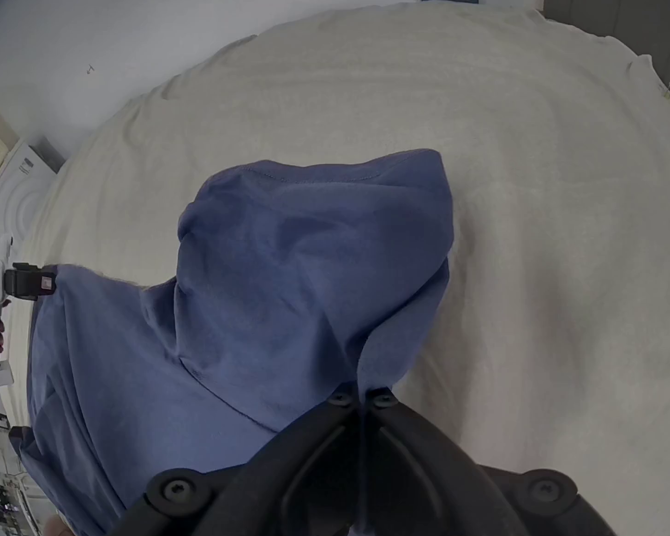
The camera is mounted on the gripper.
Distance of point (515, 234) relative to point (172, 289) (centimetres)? Estimated: 22.6 centimetres.
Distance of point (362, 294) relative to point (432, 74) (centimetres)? Estimated: 22.6 centimetres.
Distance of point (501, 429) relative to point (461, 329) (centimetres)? Estimated: 5.1 centimetres.
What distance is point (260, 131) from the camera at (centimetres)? 21.3 centimetres or so.
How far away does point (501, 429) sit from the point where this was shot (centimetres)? 8.4 centimetres from the camera.
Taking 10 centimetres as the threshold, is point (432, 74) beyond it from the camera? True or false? True
